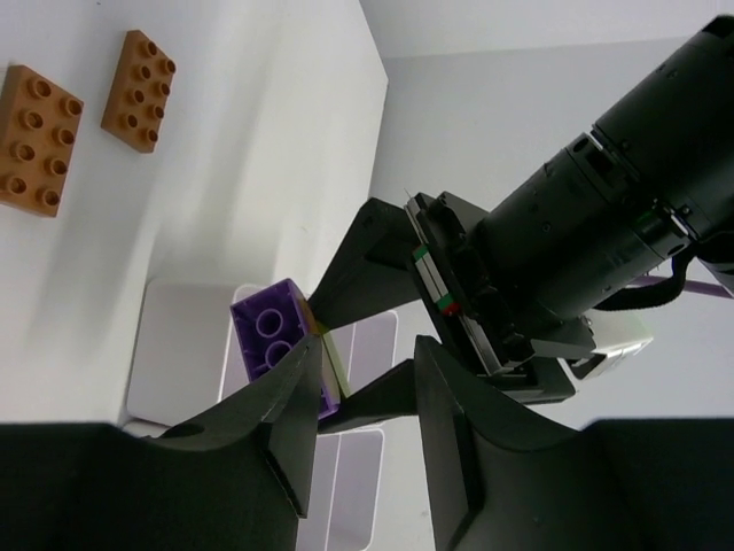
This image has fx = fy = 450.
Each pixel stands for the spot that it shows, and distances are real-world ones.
Question: distance between the point at column 353, row 78 and the point at column 356, row 459?
Answer: 0.479 m.

Question: Is it the point at column 356, row 459 or the point at column 168, row 294 that's farther from the camera?
Answer: The point at column 356, row 459.

Question: between the point at column 595, row 196 and the point at column 353, row 78 which is further from camera
Answer: The point at column 353, row 78.

Question: Straight-line distance, the point at column 263, row 38 to the point at column 168, row 294?
Answer: 0.251 m.

Question: what is distance between the point at column 679, row 409 and the point at column 595, row 196
Answer: 0.538 m.

Question: Work out how far the point at column 318, row 486 is from the camera's viewpoint.
Answer: 0.341 m.

Question: What's the camera's distance to the point at column 263, row 38?
Answer: 0.396 m.

Question: Would you say the point at column 679, row 409 lies more than 1.3 m from where the camera is?
Answer: Nope.

